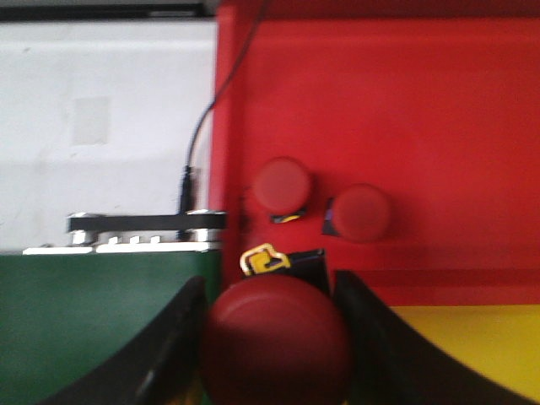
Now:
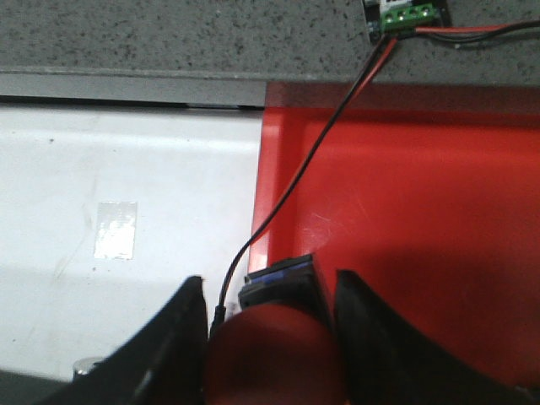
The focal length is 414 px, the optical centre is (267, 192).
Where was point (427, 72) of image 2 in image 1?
out of view
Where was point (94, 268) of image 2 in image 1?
[73, 154]
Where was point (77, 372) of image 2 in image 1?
[69, 219]
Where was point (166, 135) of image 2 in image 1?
[132, 39]
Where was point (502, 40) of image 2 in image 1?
out of view
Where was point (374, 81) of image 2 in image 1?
out of view
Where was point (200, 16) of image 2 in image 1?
out of view
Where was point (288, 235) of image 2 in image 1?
[242, 108]
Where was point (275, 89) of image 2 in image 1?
out of view
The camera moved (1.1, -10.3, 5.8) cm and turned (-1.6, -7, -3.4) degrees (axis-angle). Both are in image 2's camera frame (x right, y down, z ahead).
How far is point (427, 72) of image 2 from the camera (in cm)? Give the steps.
Same point in image 1: out of view, so can't triangulate
Depth by eye ~ 18.4 cm
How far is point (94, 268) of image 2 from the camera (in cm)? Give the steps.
Same point in image 1: (73, 154)
Lens distortion: small
Corrected for the turn = (73, 154) rotated by (1.6, 7, 3.4) degrees = (134, 135)
Shift in y = 135 - 268 = -133 px
Pixels from centre = 135 - 192 = -57 px
Depth = (focal length * move down - pixels from centre * move ahead) / shift = (414 * (-10.3) - (-57) * 5.8) / (-133) = (-4264.2 - (-330.6)) / (-133) = -3933.6 / (-133) = 29.6 cm
